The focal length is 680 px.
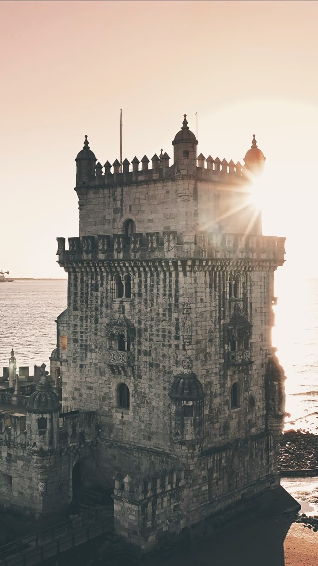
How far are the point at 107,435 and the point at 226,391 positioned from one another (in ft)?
27.5

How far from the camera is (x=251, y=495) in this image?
45.9 metres

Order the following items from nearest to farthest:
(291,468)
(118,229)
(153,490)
1. (153,490)
2. (118,229)
3. (291,468)

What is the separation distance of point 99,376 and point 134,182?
12948mm

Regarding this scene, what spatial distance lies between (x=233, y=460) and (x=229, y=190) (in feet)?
58.0

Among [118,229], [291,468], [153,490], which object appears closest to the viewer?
[153,490]

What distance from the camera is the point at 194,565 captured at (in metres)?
38.1

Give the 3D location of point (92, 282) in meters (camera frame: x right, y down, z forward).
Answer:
(-4.46, -0.01, 45.62)

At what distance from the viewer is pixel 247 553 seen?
40.3m

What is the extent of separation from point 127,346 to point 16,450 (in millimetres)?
9587

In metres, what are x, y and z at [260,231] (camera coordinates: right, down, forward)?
(7.27, -3.69, 48.81)

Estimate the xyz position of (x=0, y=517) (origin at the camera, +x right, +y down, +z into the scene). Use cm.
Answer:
(-1009, 1487, 4325)

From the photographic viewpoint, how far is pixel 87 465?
147 ft

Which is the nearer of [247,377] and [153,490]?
[153,490]

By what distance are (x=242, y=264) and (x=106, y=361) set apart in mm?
11002

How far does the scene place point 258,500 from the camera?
46125mm

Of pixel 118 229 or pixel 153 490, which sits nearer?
pixel 153 490

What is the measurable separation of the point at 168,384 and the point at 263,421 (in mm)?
9813

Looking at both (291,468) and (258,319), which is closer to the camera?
(258,319)

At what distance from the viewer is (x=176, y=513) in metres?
39.7

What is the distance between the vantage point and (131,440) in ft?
142

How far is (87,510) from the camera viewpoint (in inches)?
1663

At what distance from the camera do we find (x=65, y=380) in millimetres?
47375
